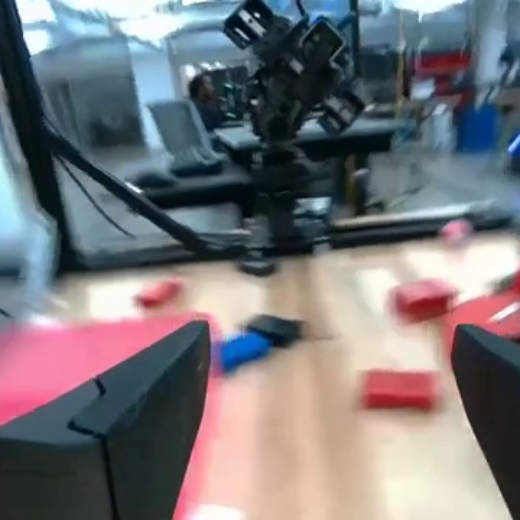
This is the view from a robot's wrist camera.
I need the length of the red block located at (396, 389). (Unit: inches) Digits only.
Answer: 2.3
